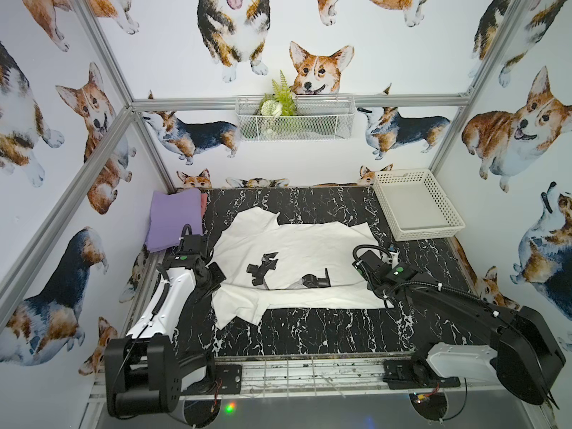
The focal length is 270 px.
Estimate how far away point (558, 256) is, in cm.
67.6
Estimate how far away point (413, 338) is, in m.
0.815
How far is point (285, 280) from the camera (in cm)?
94.5
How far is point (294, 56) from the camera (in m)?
0.856
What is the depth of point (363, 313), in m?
0.872
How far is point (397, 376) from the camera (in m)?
0.749
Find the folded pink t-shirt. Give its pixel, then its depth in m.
(204, 196), 1.183 m
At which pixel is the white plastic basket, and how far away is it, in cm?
(415, 206), 112.5 cm
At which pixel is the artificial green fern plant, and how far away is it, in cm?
(277, 112), 82.9 cm
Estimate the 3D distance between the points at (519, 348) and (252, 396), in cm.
62.9
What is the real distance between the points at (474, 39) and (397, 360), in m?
1.002
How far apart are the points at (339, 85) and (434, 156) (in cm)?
55.1
